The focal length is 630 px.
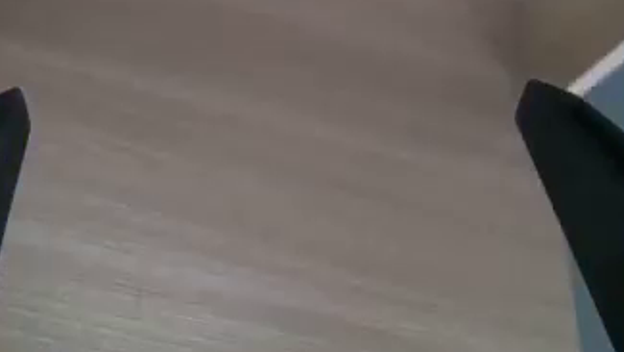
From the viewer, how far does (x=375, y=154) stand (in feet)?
1.67

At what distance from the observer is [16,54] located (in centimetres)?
41.9

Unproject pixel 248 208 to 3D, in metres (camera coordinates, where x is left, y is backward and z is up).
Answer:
(0.048, -0.443, -0.023)

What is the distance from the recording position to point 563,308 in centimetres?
51.2

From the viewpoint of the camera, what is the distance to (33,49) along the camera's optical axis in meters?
0.43

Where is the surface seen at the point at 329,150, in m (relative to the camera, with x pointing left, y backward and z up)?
(-0.010, -0.492, 0.020)

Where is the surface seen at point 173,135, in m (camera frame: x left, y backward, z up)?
(0.104, -0.448, 0.030)

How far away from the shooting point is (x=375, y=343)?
0.44 meters

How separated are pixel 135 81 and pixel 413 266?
248mm

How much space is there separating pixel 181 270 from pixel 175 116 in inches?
4.69

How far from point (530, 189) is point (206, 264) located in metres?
0.30

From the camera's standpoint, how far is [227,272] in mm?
416

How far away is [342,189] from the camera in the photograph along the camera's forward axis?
48.1cm

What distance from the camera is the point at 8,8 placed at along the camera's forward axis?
43.4 centimetres

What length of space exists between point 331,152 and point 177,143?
121 millimetres

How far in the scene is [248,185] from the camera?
0.45m
